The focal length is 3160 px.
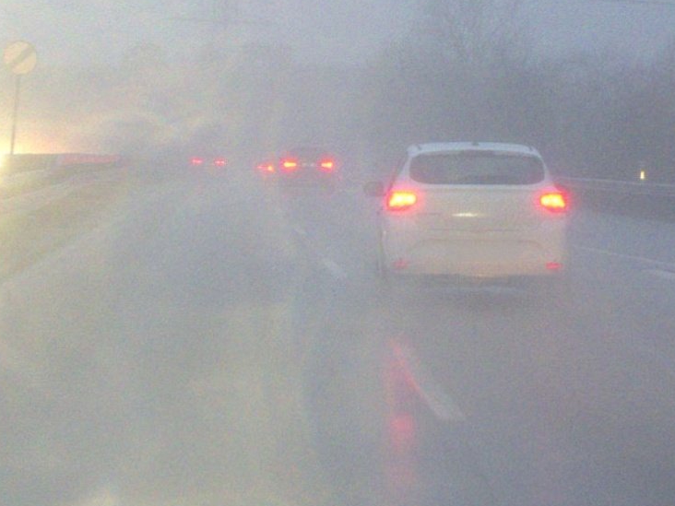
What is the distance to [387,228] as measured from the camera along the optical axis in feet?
89.5

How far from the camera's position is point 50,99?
53.5m

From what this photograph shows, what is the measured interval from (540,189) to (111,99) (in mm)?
26891

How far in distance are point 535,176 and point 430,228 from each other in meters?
1.01

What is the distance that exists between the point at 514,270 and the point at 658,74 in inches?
1091

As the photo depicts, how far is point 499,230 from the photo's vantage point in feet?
89.1

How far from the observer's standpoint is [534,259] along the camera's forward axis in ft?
89.3

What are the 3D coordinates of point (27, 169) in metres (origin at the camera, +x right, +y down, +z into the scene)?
(-5.25, -1.41, 53.49)

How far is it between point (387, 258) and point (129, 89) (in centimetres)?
2652

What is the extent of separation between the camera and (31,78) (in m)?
53.3

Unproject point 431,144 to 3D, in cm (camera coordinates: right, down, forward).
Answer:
(81, -93, 2725)

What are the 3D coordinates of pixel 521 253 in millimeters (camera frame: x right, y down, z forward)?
(1579, 5, 27197)

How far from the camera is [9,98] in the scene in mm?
53358

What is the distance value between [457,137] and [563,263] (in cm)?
141

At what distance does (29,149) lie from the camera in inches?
2099

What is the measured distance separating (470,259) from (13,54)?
27.1 metres

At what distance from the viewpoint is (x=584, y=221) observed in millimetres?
27230

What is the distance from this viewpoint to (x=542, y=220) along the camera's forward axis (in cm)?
2720
